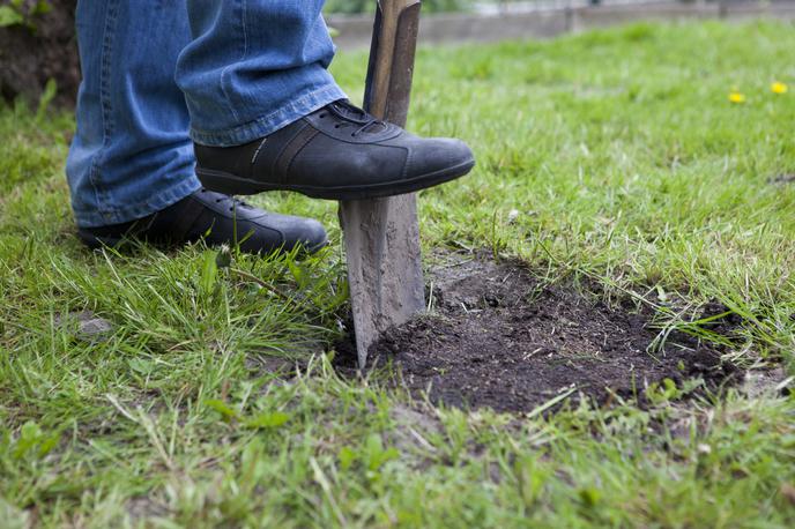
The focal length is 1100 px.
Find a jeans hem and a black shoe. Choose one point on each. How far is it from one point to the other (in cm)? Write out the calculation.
Jeans hem: pixel (269, 119), depth ~ 118.2 cm
Black shoe: pixel (334, 158), depth ~ 116.0 cm
Offset in the image plane ~ 8.3 cm
Depth offset = 118.2 - 116.0 = 2.2 cm
Total distance = sqrt(offset in the image plane**2 + depth offset**2) = sqrt(8.3**2 + 2.2**2) = 8.6 cm
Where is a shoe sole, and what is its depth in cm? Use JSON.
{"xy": [331, 192], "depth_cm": 116.7}
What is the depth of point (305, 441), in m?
1.012
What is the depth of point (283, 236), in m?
1.361
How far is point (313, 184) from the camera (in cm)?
117.1
